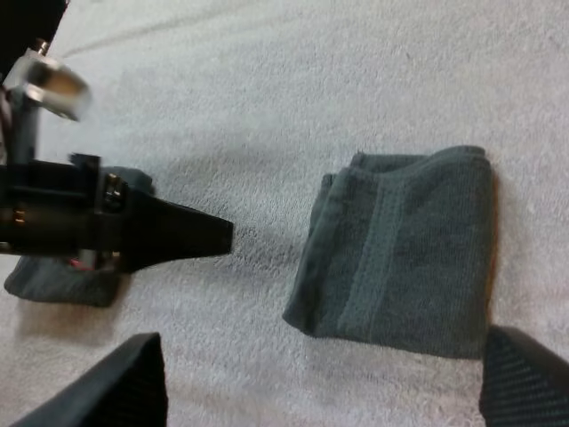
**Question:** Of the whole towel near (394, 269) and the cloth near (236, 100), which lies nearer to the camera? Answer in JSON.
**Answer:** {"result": "whole towel"}

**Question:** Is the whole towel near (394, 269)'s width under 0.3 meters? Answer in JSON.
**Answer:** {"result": true}

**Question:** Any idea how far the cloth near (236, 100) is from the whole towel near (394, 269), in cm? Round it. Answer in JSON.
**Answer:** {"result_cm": 25}

